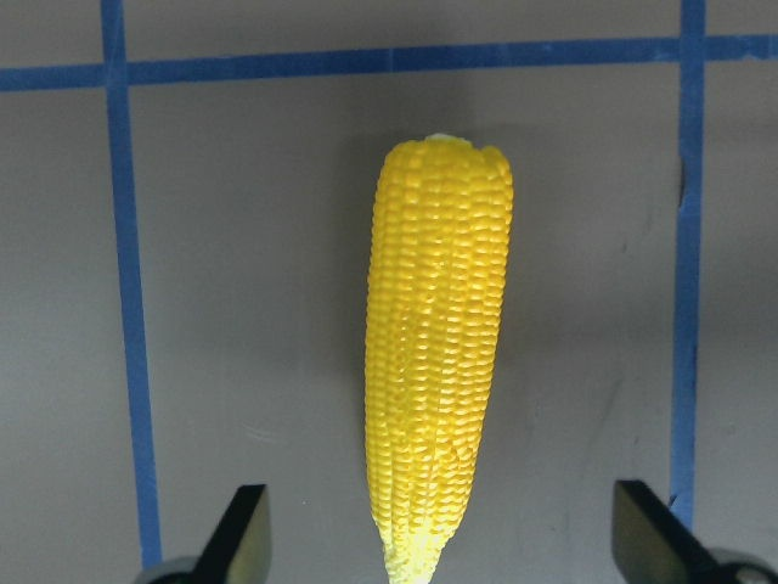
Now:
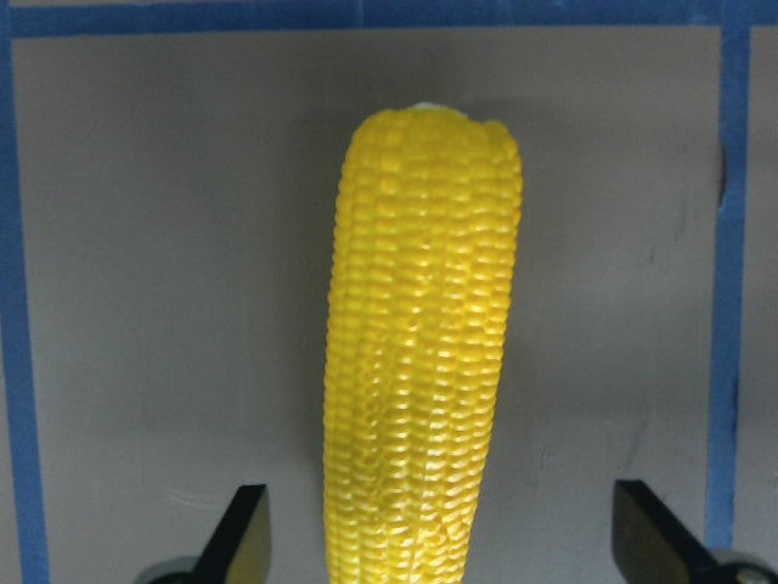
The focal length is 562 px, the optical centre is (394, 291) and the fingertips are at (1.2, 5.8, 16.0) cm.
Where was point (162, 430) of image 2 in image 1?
[241, 382]
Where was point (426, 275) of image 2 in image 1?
[438, 262]
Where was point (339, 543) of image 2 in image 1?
[377, 460]
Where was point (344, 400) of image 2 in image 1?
[380, 354]
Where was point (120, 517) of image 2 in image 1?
[210, 449]
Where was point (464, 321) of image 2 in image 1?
[468, 296]
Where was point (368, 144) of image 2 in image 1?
[396, 166]
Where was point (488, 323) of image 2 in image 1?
[486, 297]
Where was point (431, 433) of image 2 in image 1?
[444, 377]
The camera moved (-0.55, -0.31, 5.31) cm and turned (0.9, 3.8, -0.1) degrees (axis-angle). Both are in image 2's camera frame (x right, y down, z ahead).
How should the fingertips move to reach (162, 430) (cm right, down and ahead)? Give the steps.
Match in image 1: (241, 382)
Lens distortion: small
With the camera's turn undone = (241, 382) rotated by (-0.9, -3.8, 0.1) degrees = (200, 393)
Shift in x = 200 − 162 = 38 px
Pixels from centre = 200 − 394 = -194 px
Depth = (focal length × move right − pixels from centre × move ahead) / shift = (562 × (-0.55) − (-194) × 5.31) / 38 = (-309.1 − (-1030.14)) / 38 = 721.04 / 38 = 19.0 cm
Right of the camera = (x − centre x) × depth / focal length = (162 − 394) × 19.0 / 562 = -7.8 cm
Down from the camera = (y − centre y) × depth / focal length = (430 − 291) × 19.0 / 562 = 4.7 cm
From the fingertips = (right, down, depth) − fingertips = (-7.8, 4.7, 19.0) − (1.2, 5.8, 16.0) = (-9.0, -1.1, 3.0) cm
If I closed now, would that point be between the fingertips? no
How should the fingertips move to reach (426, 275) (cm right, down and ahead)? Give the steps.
Match in image 1: (438, 262)
Lens distortion: small
With the camera's turn undone = (438, 262) rotated by (-0.9, -3.8, 0.1) degrees = (401, 271)
Shift in x = 401 − 426 = -25 px
Pixels from centre = 401 − 394 = 7 px
Depth = (focal length × move right − pixels from centre × move ahead) / shift = (562 × (-0.55) − 7 × 5.31) / (-25) = (-309.1 − 37.17) / (-25) = -346.27 / (-25) = 13.9 cm
Right of the camera = (x − centre x) × depth / focal length = (426 − 394) × 13.9 / 562 = 0.8 cm
Down from the camera = (y − centre y) × depth / focal length = (275 − 291) × 13.9 / 562 = -0.4 cm
From the fingertips = (right, down, depth) − fingertips = (0.8, -0.4, 13.9) − (1.2, 5.8, 16.0) = (-0.4, -6.2, -2.1) cm
If I closed now, would that point be between the fingertips? no
